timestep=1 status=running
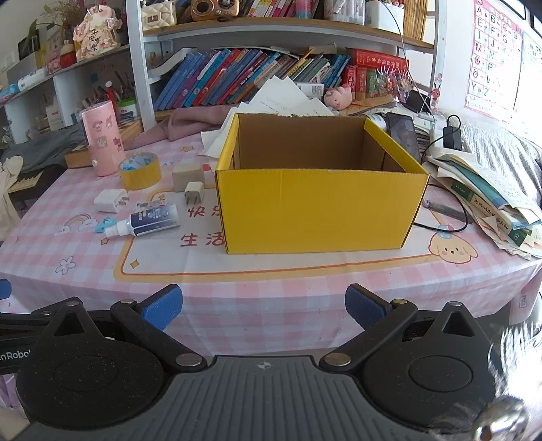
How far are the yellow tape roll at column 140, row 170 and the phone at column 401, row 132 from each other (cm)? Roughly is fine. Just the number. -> 60
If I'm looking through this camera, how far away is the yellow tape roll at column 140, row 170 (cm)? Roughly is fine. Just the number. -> 43
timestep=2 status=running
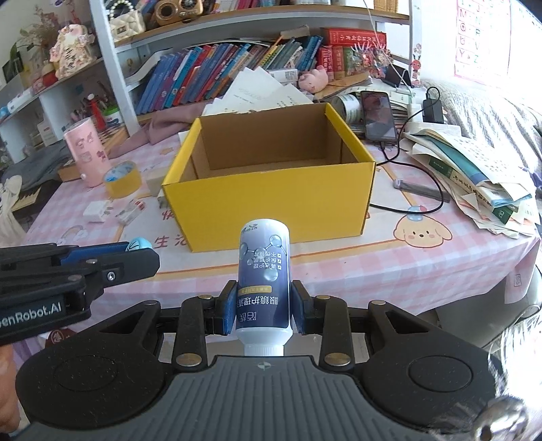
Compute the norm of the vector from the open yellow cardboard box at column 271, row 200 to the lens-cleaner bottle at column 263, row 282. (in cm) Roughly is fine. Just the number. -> 17
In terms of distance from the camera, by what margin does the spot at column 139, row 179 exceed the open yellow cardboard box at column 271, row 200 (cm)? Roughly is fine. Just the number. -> 21
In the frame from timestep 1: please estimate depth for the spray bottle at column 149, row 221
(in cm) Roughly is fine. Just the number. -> 33
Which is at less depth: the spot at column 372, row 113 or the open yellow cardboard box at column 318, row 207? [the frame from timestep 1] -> open yellow cardboard box at column 318, row 207
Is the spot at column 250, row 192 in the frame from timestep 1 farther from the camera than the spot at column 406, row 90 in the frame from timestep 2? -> nope
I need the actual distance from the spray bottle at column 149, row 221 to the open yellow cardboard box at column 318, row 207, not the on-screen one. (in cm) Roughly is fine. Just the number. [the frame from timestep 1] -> 23
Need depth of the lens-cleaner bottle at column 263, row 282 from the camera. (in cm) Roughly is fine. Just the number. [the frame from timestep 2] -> 13
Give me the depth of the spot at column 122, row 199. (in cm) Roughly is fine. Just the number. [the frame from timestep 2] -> 48
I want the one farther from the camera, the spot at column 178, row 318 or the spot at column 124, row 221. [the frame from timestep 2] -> spot at column 124, row 221
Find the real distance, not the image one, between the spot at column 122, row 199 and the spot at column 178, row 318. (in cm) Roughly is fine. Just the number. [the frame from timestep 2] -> 48
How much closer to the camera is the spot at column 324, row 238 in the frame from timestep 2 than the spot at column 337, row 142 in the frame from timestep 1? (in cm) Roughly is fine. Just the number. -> 10
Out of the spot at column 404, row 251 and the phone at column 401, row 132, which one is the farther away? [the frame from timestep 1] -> phone at column 401, row 132
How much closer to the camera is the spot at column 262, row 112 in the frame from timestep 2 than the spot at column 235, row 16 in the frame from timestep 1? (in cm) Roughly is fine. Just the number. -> 13
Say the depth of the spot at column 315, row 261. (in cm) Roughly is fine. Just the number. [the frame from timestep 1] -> 31
